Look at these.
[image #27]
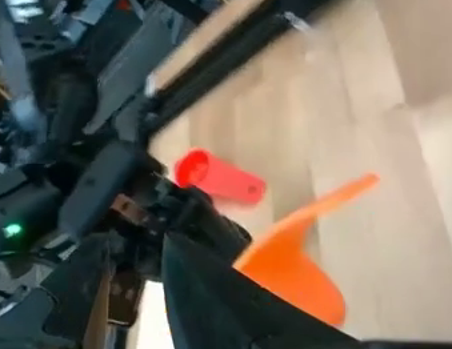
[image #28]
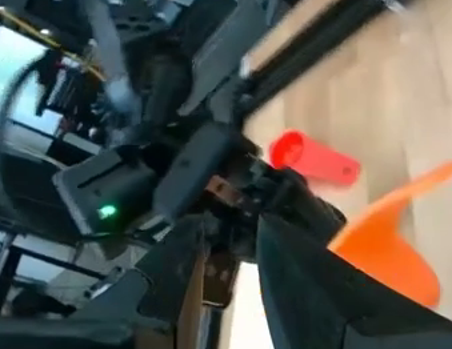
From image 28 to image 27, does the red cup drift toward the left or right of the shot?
left
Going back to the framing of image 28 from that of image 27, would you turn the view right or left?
left
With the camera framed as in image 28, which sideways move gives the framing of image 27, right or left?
right
